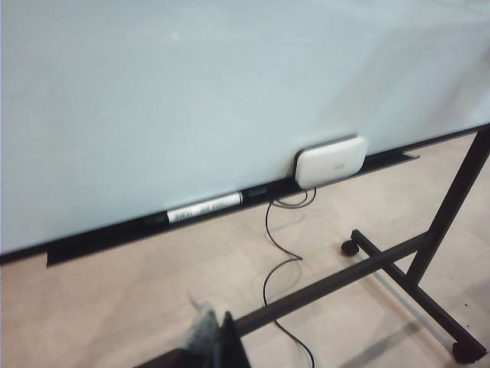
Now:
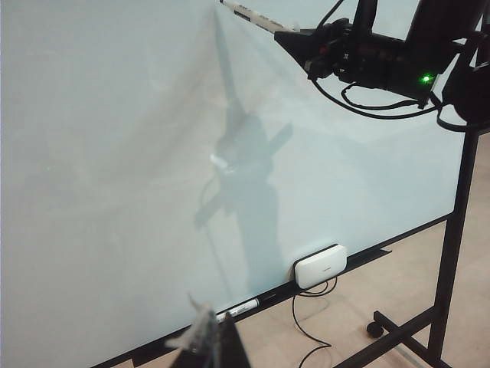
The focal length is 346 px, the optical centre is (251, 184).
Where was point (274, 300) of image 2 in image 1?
[263, 198]
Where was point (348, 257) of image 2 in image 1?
[366, 157]
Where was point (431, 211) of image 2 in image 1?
[471, 116]
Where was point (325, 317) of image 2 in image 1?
[299, 229]
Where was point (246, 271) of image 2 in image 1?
[230, 152]
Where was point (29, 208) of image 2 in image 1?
out of view
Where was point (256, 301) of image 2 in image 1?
[239, 197]
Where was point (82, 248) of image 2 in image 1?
out of view
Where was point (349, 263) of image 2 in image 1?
[364, 165]
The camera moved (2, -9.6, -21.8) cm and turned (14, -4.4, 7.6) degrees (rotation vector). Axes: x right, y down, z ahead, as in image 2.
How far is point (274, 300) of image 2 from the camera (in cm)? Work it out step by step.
Same point in image 1: (263, 198)
Lens distortion: small
Corrected for the turn = (263, 198) rotated by (-14, 4.4, -7.6) degrees = (298, 282)
Shift in x = 298 - 274 = 24 px
Pixels from centre = 298 - 251 = 47 px
Depth = (focal length * move right - pixels from centre * move ahead) / shift = (346 * 2 - 47 * (-21.8)) / 24 = (692 - (-1024.6)) / 24 = 1716.6 / 24 = 71.5 cm
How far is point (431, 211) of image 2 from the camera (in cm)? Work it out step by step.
Same point in image 1: (471, 116)
Lens distortion: small
Corrected for the turn = (471, 116) rotated by (-14, 4.4, -7.6) degrees = (497, 169)
Shift in x = 497 - 431 = 66 px
Pixels from centre = 497 - 251 = 246 px
Depth = (focal length * move right - pixels from centre * move ahead) / shift = (346 * 2 - 246 * (-21.8)) / 66 = (692 - (-5362.8)) / 66 = 6054.8 / 66 = 91.7 cm
